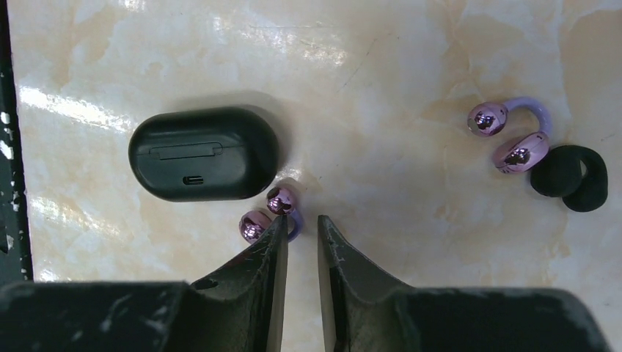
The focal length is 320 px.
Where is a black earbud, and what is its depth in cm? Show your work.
Location: (558, 180)
Opposite edges: (561, 198), (587, 148)
Apparent size = sqrt((587 - 561)^2 + (198 - 148)^2) = 56 px
True size: about 2.0 cm
Distance = focal length * true size / apparent size = 320 * 2.0 / 56 = 11.4 cm
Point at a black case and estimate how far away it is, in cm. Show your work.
Location: (204, 152)
Opposite edges: (129, 157), (278, 151)
Apparent size = sqrt((278 - 129)^2 + (157 - 151)^2) = 149 px
True size: about 6.4 cm
Distance = focal length * true size / apparent size = 320 * 6.4 / 149 = 13.7 cm
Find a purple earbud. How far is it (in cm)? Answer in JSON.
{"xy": [521, 152], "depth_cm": 11.1}
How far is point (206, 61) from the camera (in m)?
0.136
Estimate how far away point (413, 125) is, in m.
0.129
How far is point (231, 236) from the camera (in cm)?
16.4
